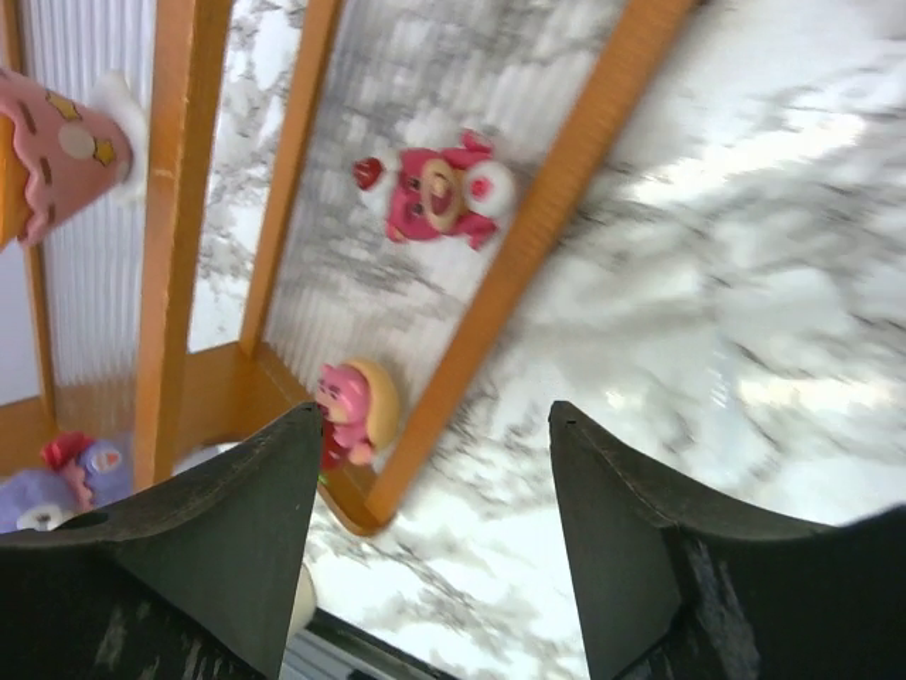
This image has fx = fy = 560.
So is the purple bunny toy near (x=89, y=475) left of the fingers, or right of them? left
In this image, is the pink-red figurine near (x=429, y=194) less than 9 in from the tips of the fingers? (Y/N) Y
